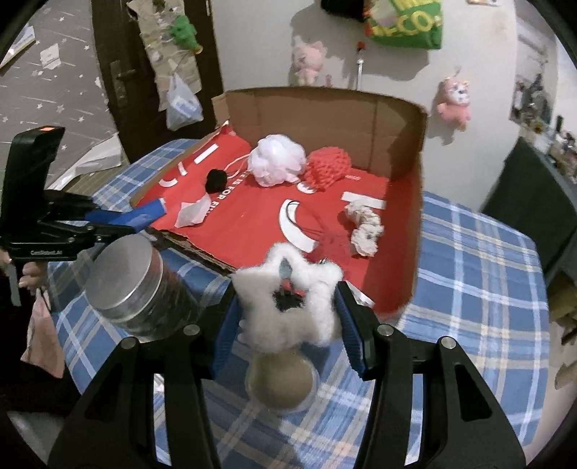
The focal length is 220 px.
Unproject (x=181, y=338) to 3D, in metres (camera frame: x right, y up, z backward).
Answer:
(-0.038, -0.039, -0.067)

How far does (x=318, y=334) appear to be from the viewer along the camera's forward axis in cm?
9.3

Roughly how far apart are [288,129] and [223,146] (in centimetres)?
13.0

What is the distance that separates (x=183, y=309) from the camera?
0.132 m

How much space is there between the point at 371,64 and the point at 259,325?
118.4cm

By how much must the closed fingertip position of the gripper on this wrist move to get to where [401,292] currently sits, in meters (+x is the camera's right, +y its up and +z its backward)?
(0.088, -0.011, -0.023)

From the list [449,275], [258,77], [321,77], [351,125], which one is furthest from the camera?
[258,77]

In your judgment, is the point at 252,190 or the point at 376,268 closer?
the point at 376,268

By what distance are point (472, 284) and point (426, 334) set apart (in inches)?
3.91

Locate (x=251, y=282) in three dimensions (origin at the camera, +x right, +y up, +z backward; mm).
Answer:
(-18, -26, -110)

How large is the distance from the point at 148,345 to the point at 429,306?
24.0cm

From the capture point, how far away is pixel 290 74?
1.047 metres

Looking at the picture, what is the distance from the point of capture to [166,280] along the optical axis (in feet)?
0.384

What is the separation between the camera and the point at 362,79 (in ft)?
2.896

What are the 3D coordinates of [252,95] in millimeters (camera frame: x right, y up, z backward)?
(-61, 242, -345)

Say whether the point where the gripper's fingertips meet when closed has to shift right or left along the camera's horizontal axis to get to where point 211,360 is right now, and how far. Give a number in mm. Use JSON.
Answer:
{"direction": "left", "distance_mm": 27}

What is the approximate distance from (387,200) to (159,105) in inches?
48.43

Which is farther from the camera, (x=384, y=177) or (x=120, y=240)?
(x=384, y=177)

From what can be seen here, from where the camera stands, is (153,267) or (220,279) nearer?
(153,267)

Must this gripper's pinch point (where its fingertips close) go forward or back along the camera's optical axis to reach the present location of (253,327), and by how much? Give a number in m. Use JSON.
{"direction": "back", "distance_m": 0.035}

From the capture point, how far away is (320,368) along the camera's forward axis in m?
0.165

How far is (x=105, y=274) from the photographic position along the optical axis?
0.322ft

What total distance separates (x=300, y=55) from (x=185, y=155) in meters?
0.965

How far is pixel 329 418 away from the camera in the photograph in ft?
0.431

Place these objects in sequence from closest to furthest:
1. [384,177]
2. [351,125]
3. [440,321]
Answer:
1. [440,321]
2. [351,125]
3. [384,177]

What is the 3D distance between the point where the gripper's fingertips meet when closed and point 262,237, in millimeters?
150

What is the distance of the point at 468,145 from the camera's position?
0.798 meters
